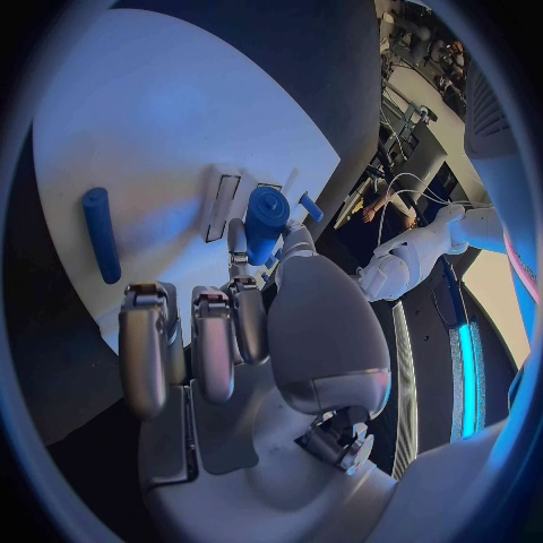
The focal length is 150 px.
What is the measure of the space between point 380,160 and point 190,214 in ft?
2.879

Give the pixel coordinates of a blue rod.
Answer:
(101,232)

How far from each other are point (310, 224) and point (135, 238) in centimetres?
41.5

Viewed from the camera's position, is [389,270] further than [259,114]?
Yes

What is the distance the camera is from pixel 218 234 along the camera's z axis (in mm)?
136

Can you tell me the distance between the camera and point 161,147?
6.2 centimetres

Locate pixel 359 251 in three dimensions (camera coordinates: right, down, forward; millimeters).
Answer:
(1583, -269, 2356)

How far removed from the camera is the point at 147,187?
0.228 ft

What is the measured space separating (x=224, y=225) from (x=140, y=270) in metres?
0.080

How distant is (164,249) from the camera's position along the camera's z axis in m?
0.110

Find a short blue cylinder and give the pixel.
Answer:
[266,216]

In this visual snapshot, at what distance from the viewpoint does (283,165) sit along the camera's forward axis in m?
0.153

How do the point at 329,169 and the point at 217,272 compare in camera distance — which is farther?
the point at 329,169

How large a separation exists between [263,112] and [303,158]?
9.6 cm

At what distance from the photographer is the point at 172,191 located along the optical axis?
0.085 metres

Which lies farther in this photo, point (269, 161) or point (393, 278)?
point (393, 278)

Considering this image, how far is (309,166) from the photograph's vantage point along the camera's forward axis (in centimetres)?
19.5

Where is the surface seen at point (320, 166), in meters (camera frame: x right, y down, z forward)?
(0.088, -0.138, 0.221)

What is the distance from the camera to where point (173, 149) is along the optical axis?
68 mm
